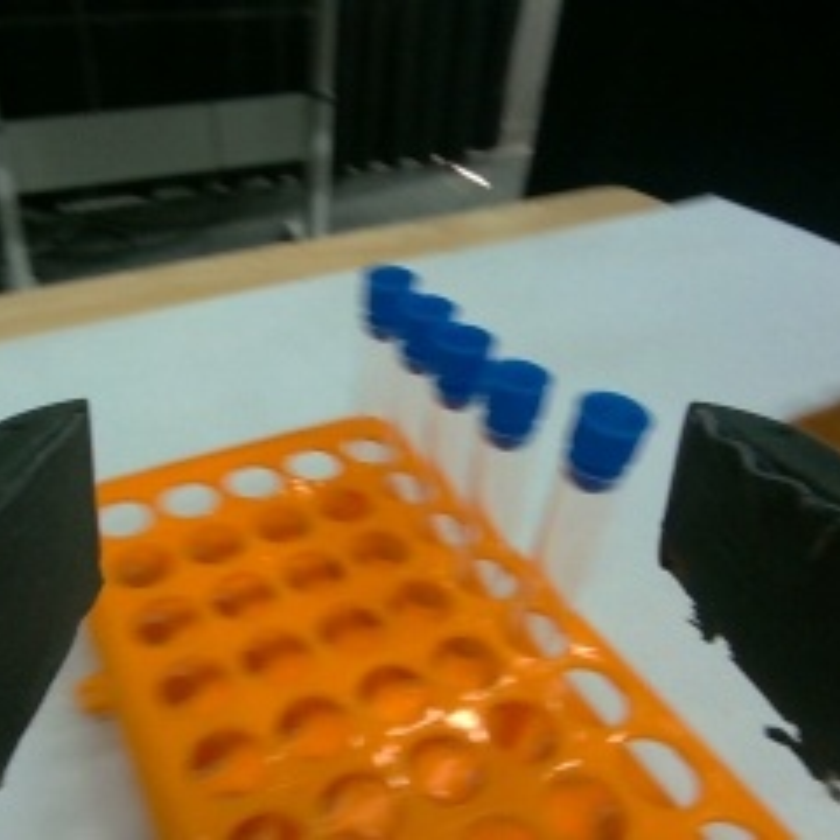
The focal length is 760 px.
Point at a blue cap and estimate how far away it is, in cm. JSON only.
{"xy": [614, 421], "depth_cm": 15.2}
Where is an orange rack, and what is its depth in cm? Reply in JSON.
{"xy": [358, 687], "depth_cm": 19.6}
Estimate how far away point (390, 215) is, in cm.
225.7
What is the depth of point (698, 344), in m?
0.442
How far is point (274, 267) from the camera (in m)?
0.549
